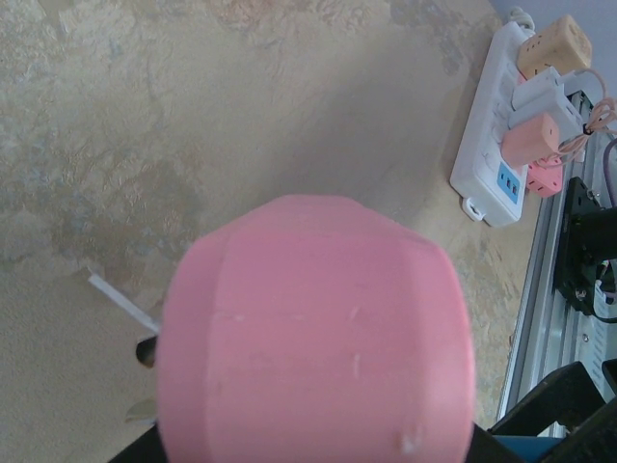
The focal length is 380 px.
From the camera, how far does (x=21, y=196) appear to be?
0.178 meters

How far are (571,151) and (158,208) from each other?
41.3cm

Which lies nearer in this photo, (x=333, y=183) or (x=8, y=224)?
(x=8, y=224)

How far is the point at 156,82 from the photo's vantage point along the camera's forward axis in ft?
0.756

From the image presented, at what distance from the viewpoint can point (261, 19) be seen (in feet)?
0.956

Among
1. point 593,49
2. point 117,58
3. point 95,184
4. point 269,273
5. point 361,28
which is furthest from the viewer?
point 593,49

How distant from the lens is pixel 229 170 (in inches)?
9.55

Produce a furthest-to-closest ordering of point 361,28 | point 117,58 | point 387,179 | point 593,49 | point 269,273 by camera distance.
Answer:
point 593,49
point 361,28
point 387,179
point 117,58
point 269,273

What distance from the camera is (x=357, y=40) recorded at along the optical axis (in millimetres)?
350

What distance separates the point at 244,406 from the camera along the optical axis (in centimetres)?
5.4

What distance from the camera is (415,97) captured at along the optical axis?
377 millimetres

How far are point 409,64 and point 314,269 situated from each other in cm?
38.6

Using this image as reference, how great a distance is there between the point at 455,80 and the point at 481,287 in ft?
0.786

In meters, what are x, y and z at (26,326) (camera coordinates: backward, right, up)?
(-0.167, -0.127, -0.042)

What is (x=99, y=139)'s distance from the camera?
0.669ft

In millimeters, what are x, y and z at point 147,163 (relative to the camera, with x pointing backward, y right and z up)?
(-215, -93, 40)

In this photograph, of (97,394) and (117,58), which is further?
(117,58)

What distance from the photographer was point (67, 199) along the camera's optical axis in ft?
0.618

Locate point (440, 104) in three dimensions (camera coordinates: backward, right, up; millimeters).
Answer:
(-400, 139, 137)

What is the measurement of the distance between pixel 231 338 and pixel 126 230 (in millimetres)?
169

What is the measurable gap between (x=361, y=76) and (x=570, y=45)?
26.8 centimetres

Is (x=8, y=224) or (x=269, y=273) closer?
(x=269, y=273)
